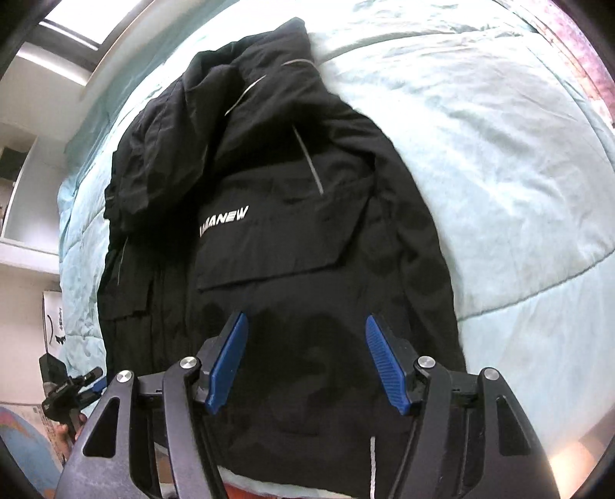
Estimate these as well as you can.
1. How far does the spot at (294, 115) sit from the jacket at (269, 215)?
roughly 9.8 centimeters
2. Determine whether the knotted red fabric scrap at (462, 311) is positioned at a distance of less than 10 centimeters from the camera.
not found
3. what is distance of the spot at (238, 296) to the camera
roughly 18.9 centimeters
